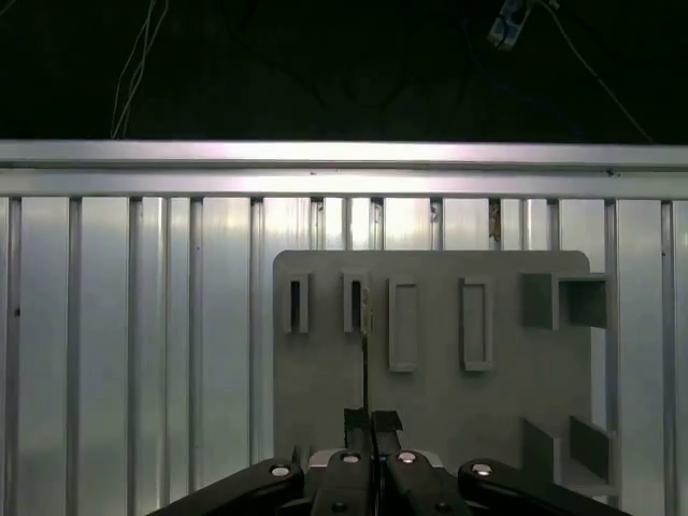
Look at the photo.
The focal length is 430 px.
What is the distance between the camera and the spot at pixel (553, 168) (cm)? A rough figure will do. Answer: 29
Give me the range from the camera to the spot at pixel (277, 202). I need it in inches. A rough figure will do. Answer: 11
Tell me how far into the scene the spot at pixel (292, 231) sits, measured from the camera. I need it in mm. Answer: 282
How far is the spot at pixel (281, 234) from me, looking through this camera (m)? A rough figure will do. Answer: 0.28
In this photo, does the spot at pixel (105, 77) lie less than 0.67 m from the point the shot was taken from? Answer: No.
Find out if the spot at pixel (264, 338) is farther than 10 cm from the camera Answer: Yes.
